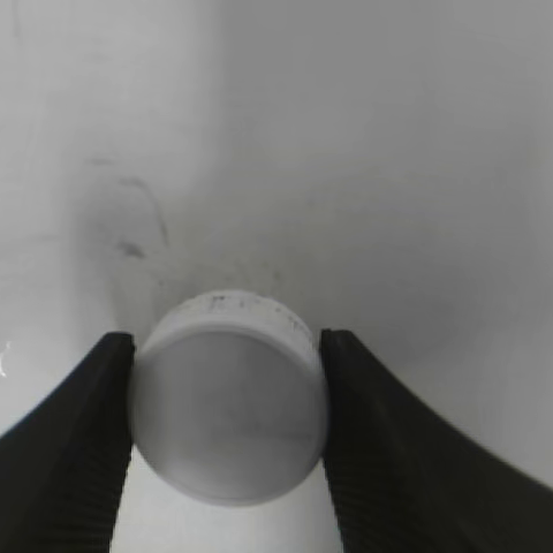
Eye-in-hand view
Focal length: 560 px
The cap at (229,398) measures 3.7 centimetres across.
